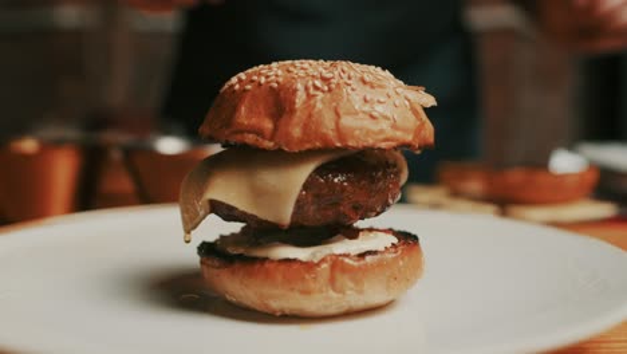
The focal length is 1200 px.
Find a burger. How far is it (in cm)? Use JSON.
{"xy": [308, 187], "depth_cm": 57.5}
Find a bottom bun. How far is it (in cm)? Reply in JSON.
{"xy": [314, 279], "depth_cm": 55.7}
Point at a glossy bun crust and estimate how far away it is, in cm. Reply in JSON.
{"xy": [320, 109], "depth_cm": 56.4}
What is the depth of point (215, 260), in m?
0.58
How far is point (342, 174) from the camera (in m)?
0.58
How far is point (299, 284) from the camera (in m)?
0.56
